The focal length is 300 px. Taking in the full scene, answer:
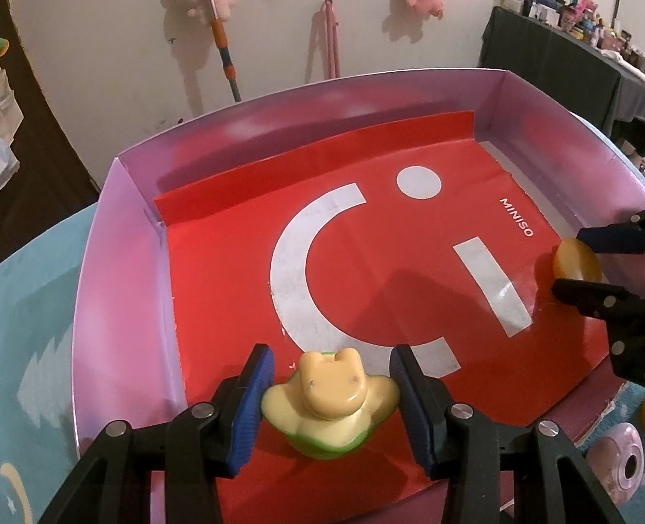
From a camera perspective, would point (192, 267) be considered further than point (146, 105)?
No

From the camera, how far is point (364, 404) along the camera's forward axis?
0.090 meters

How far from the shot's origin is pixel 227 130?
0.173 metres

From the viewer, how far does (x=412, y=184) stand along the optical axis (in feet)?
0.663

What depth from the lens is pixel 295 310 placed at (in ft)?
0.523

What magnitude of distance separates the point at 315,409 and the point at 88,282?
0.354 ft

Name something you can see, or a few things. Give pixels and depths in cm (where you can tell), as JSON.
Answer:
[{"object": "yellow-and-green frog toy", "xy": [333, 404], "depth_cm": 8.1}, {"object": "teal mat", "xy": [4, 355]}, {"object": "shallow pink box", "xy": [122, 266], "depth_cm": 13.5}]

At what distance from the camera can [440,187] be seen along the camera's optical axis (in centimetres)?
19.9

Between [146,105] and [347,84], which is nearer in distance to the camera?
[347,84]

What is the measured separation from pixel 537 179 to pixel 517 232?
78 mm

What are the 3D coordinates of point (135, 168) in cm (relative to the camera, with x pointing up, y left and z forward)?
(6.2, 12.1, 16.4)

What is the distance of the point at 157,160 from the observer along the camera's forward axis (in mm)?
168

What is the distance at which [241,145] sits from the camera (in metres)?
0.184

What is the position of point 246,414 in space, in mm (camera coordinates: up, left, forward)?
(-44, 22, 78)

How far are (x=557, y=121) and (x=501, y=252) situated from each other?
0.126m

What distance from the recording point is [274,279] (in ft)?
0.560

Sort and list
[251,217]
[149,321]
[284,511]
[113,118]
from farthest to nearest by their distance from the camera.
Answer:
1. [113,118]
2. [251,217]
3. [149,321]
4. [284,511]

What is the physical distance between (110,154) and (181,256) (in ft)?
3.839
